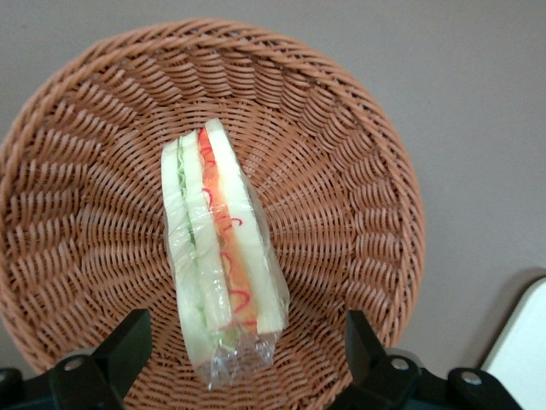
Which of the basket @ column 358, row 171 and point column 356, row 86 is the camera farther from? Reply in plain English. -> In terms of distance to the camera, between the basket @ column 358, row 171 and point column 356, row 86 the larger belongs to the basket @ column 358, row 171.
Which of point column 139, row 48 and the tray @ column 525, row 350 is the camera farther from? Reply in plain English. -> In terms of distance to the camera, between point column 139, row 48 and the tray @ column 525, row 350 the larger belongs to the tray @ column 525, row 350.
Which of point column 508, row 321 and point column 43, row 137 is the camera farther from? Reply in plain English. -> In terms of distance to the camera, between point column 508, row 321 and point column 43, row 137 the larger belongs to point column 508, row 321.
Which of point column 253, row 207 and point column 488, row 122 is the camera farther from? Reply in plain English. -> In terms of distance to the camera, between point column 253, row 207 and point column 488, row 122 the larger belongs to point column 488, row 122.
